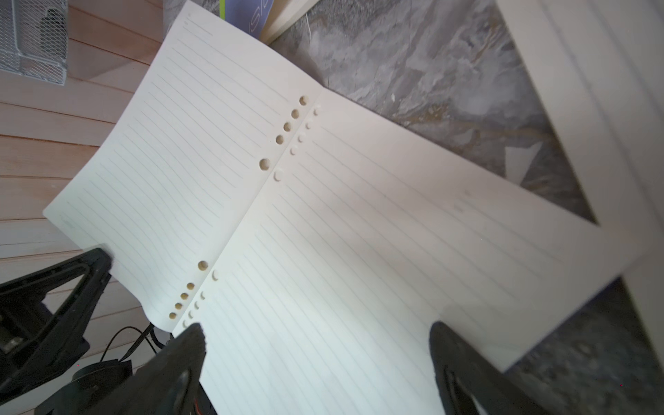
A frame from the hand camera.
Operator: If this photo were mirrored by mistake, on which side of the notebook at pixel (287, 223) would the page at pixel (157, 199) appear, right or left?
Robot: Right.
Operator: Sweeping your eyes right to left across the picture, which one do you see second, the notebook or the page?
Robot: The page.
